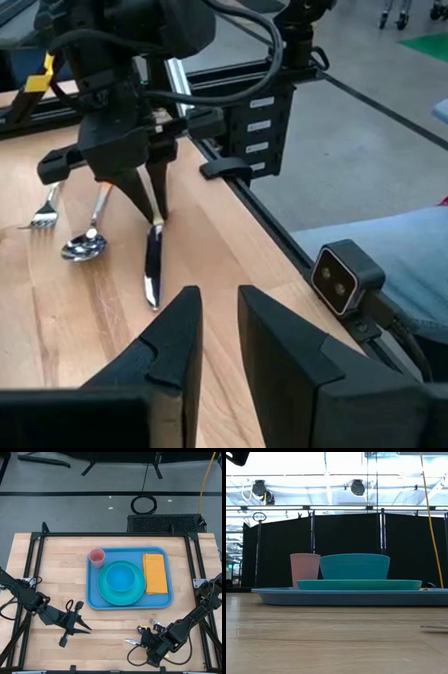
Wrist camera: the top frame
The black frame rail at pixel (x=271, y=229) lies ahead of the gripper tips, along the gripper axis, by 29 cm.
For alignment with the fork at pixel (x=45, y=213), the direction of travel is left.
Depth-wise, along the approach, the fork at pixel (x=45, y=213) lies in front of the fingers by 32 cm.
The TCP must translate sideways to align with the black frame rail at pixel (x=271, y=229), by 8 cm to the right.
